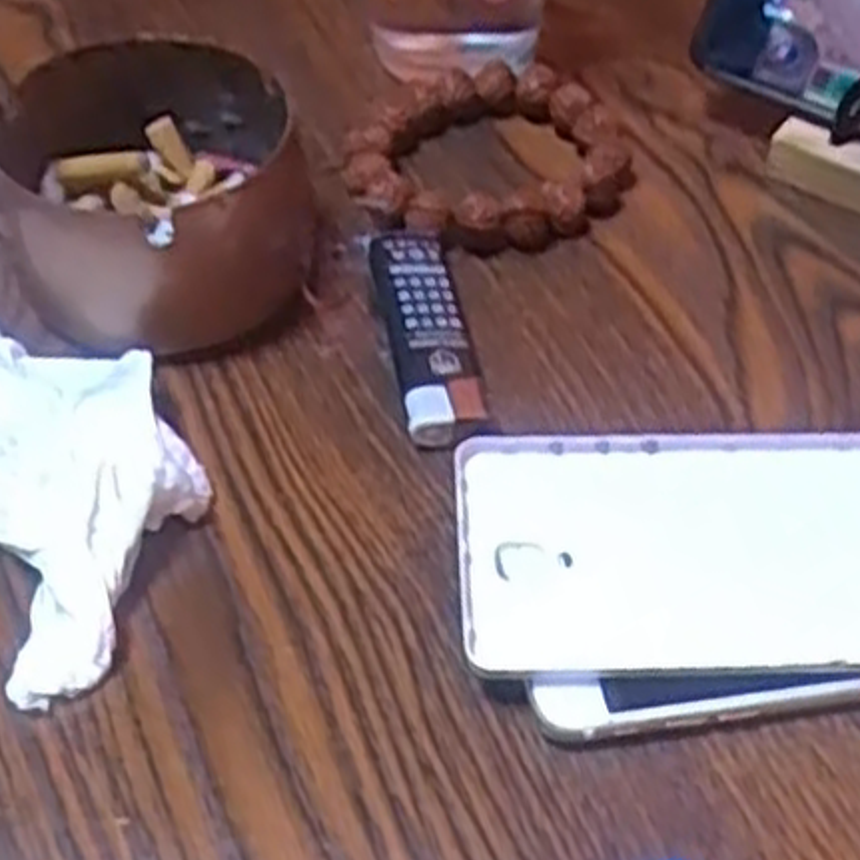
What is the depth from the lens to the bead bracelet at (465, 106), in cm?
42.3
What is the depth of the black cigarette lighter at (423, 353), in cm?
37.4
